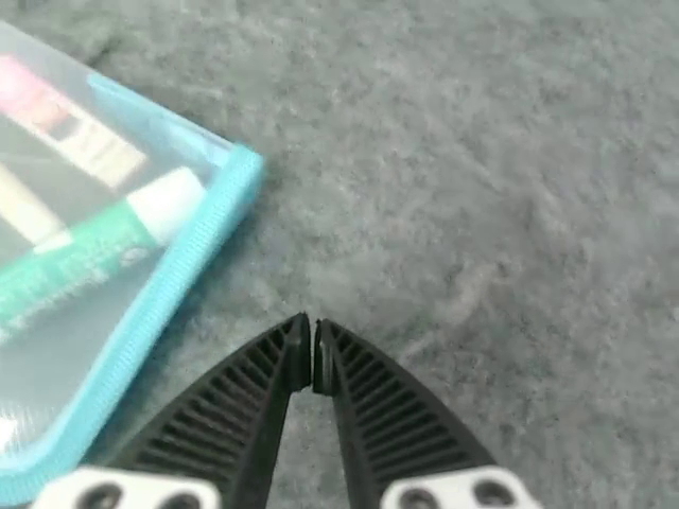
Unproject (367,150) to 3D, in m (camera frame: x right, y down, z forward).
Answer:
(0.013, -0.040, 0.191)

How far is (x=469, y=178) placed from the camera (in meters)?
0.19

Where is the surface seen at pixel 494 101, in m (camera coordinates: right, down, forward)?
(0.068, -0.063, 0.205)

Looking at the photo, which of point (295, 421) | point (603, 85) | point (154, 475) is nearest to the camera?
point (154, 475)

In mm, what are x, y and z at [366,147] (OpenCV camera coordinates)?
(13, -40, 191)

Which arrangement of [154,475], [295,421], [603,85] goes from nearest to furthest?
1. [154,475]
2. [295,421]
3. [603,85]

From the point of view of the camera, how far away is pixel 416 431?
0.09m

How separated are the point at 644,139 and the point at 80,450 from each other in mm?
245

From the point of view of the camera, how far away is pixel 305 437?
0.518 feet

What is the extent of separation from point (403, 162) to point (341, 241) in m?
0.04

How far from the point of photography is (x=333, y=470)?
15.6 cm

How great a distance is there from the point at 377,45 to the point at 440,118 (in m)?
0.04

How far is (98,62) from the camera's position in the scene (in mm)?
185

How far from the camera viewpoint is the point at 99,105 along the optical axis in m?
0.18

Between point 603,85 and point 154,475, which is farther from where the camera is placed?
point 603,85

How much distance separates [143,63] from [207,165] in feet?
0.17

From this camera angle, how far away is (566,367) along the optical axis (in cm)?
17.7

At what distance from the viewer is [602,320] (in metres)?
0.18

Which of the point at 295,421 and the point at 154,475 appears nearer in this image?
the point at 154,475

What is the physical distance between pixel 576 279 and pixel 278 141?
127 millimetres

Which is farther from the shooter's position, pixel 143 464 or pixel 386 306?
pixel 386 306

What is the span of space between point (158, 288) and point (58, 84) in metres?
0.09

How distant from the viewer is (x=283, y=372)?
0.11 meters
